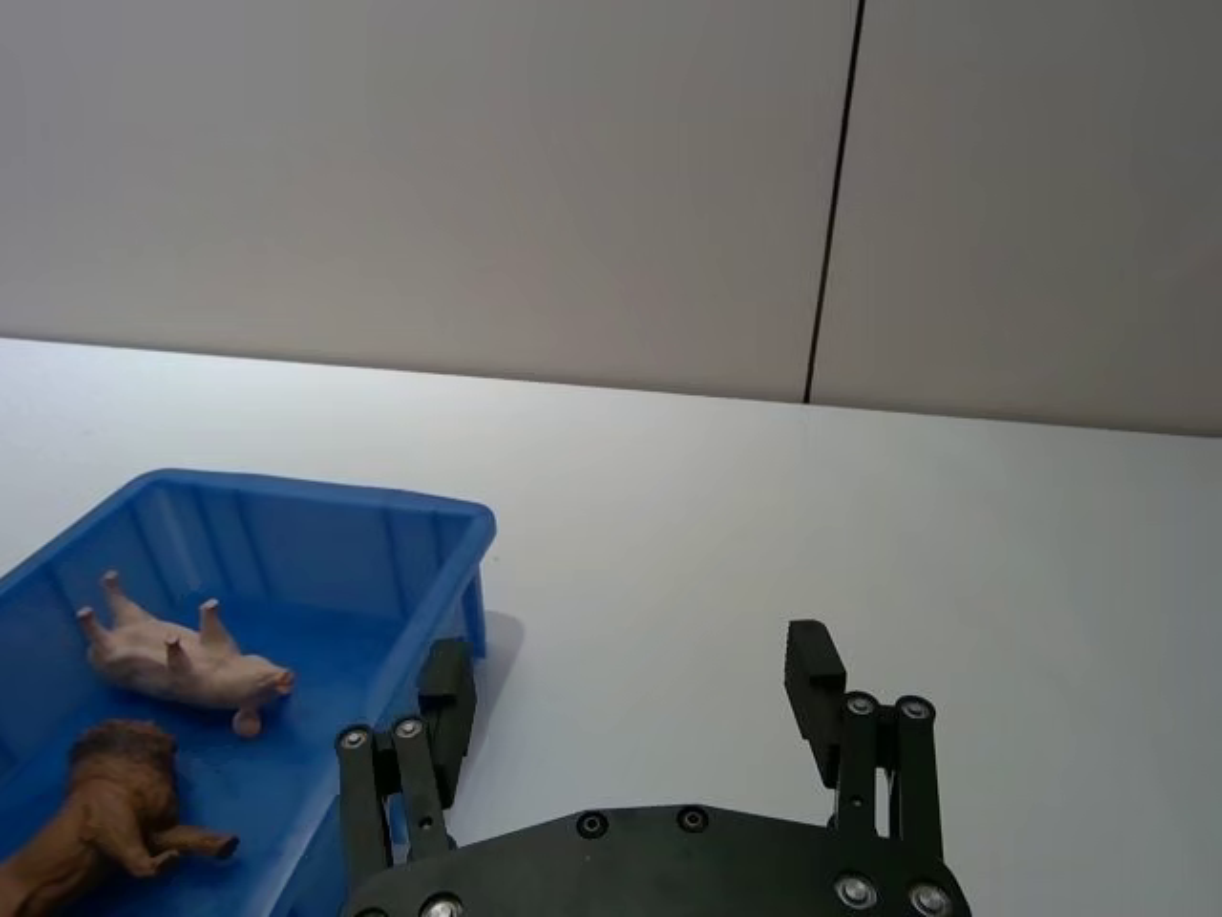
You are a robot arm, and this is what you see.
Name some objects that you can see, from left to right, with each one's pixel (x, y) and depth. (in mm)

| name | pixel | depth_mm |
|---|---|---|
| brown lion figurine | [119, 809] | 248 |
| pink pig figurine | [144, 654] | 307 |
| blue plastic bin | [350, 589] | 363 |

